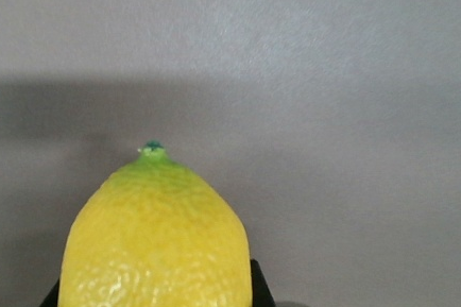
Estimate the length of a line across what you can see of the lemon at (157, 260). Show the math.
True span ≈ 5.3 cm
Endpoints: (63, 260), (249, 260)
Apparent span = 249 − 63 = 186 px
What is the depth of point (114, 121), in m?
0.184
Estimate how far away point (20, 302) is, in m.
0.192
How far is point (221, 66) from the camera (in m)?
0.183
